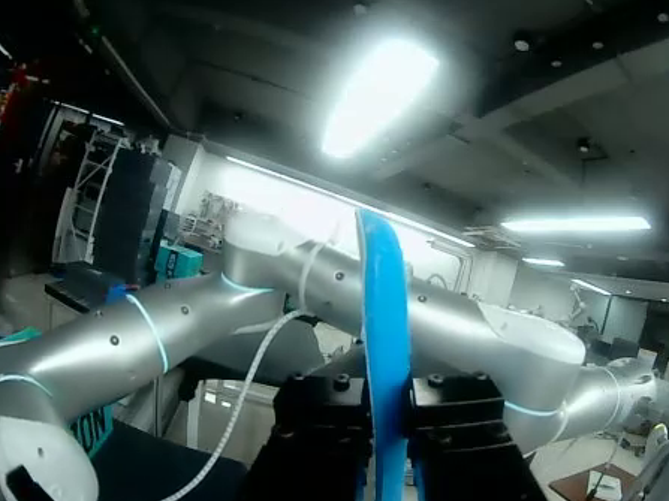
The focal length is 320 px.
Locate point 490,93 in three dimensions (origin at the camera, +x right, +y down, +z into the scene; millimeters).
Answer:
(987, -1020, 1685)

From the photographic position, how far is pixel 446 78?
1.72 metres

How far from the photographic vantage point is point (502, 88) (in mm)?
1559

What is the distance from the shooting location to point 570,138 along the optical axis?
5.707 ft

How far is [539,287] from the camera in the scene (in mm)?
4404

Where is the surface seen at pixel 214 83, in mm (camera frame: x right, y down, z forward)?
(-1268, -1612, 2681)

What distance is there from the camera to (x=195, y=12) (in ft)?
5.42

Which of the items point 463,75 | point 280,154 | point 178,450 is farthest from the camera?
point 280,154

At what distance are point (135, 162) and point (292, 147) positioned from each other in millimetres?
2586

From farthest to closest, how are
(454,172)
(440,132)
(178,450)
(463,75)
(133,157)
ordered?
(454,172)
(440,132)
(463,75)
(133,157)
(178,450)

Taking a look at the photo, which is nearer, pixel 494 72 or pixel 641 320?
pixel 494 72

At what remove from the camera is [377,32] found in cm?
152.5

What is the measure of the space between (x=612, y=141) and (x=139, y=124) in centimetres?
523.9

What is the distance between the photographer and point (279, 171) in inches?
154.66

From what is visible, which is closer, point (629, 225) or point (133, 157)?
point (133, 157)

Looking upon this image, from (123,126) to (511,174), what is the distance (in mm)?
4646

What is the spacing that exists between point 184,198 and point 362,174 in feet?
7.82

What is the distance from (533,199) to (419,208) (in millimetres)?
1504

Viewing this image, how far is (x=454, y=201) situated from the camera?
3900mm

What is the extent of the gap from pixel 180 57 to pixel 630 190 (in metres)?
4.42

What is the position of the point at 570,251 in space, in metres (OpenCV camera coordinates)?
(3.507, 0.102, 3.775)

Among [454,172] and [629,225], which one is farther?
[454,172]

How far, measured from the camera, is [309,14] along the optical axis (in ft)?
5.01
